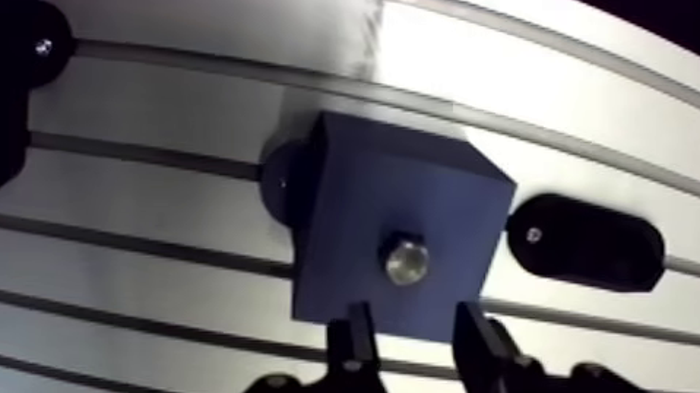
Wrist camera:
Looking at the picture, what's the actual width of the small metallic bolt located at (405, 253)?
Answer:
1.7 centimetres
